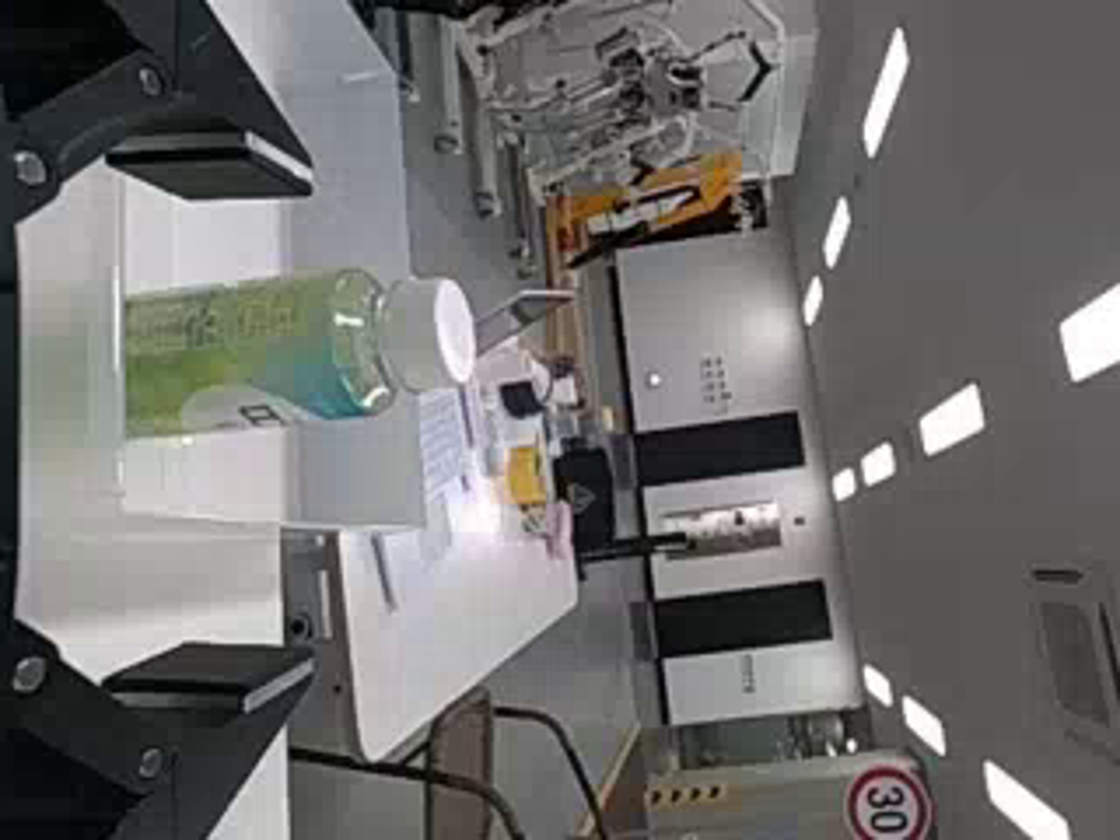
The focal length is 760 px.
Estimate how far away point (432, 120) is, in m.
3.516
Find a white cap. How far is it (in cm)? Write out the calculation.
Pixel: (428, 341)
Edges: (428, 281), (428, 390)
Size in pixels = 390 − 281 = 109 px
Physical size ≈ 4.0 cm
Depth = focal length × physical size / size in pixels = 760 × 4.0 / 109 = 27.9 cm
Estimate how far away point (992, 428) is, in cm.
427.3
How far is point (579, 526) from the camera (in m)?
1.852
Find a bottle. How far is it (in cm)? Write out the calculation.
Pixel: (295, 348)
Edges: (290, 279), (305, 421)
Size in pixels = √((305 − 290)² + (421 − 279)²) = 143 px
Physical size ≈ 5.2 cm
Depth = focal length × physical size / size in pixels = 760 × 5.2 / 143 = 27.6 cm
